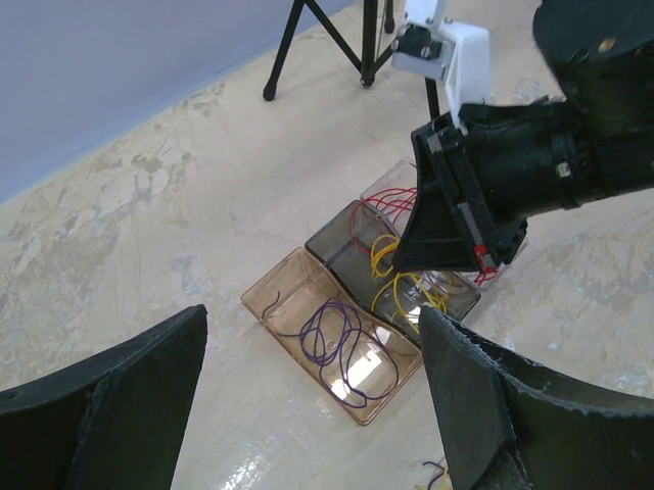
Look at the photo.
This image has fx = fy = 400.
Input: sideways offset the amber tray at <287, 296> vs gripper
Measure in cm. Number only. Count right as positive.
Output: -4.1
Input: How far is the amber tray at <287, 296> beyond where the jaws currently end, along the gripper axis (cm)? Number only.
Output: 17.4
